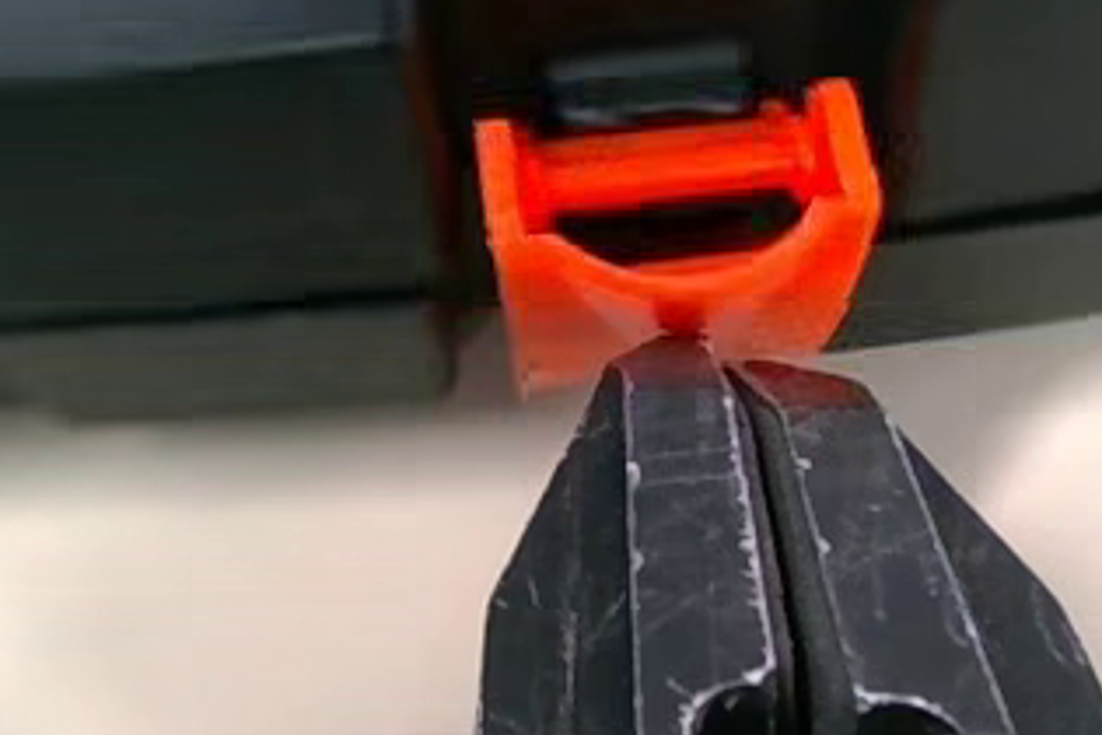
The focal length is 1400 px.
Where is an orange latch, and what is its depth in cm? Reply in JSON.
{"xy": [767, 302], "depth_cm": 9.7}
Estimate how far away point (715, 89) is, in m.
0.100
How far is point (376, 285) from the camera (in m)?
0.108
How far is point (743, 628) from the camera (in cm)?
6.5
